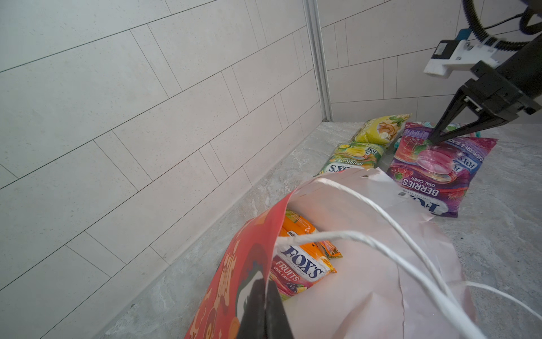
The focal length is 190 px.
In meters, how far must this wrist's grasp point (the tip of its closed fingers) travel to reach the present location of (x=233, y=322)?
0.024

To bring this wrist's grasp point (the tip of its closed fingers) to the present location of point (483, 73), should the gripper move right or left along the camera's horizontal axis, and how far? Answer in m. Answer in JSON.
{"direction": "right", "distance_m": 0.313}

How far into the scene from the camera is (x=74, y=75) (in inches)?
13.62

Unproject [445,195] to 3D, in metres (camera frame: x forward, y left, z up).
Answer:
(0.344, -0.335, -0.026)

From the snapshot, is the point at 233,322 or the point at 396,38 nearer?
the point at 233,322

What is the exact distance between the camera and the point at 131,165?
430mm

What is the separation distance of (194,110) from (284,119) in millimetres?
339

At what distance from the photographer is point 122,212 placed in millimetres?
438

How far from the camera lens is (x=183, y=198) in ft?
1.716

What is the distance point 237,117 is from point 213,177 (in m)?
0.185

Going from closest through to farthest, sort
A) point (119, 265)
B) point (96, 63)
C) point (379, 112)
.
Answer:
point (96, 63), point (119, 265), point (379, 112)

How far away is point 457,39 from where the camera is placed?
299mm

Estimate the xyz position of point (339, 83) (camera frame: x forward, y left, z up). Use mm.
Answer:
(768, -313, 368)

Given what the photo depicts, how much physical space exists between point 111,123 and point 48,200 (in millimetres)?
177

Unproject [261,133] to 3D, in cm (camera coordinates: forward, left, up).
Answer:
(65.1, 0.4, 14.9)

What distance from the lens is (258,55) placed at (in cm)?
57.9

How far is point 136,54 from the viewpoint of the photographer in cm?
39.5

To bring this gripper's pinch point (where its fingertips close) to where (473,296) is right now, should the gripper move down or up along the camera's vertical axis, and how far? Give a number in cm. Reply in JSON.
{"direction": "down", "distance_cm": 9.6}

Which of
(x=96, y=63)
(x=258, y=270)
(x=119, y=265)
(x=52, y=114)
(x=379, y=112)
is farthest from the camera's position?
(x=379, y=112)

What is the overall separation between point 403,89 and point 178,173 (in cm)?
75.8

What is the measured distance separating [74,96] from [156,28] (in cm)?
20.8

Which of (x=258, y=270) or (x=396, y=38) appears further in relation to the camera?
(x=396, y=38)

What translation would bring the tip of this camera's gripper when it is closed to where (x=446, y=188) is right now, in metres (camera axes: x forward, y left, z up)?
(0.247, -0.335, 0.037)

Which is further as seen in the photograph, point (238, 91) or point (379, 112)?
point (379, 112)

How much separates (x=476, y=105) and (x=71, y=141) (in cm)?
70.5

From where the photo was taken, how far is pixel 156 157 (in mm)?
459

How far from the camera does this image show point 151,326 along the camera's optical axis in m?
0.392
